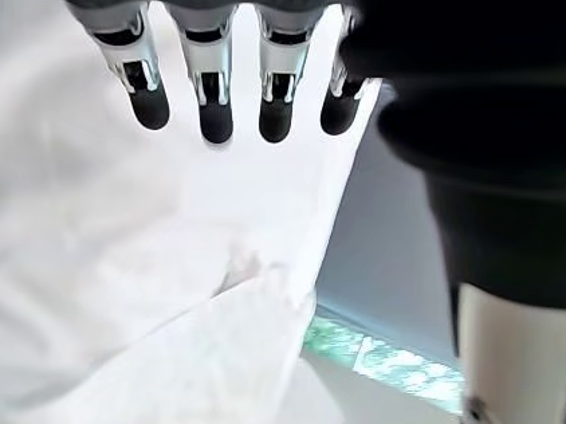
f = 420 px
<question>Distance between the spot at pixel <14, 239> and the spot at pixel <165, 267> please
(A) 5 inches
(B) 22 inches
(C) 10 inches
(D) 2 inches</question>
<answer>A</answer>
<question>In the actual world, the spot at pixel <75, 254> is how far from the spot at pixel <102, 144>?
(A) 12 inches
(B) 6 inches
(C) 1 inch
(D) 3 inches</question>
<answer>D</answer>
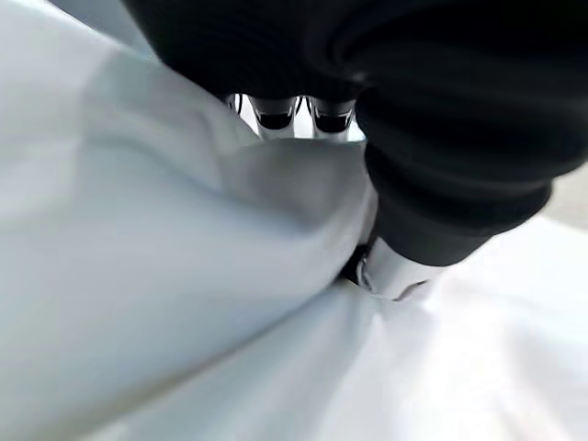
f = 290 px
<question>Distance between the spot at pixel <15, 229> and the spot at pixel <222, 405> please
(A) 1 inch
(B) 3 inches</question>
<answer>B</answer>
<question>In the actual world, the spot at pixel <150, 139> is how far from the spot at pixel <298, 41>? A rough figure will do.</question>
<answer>2 inches</answer>
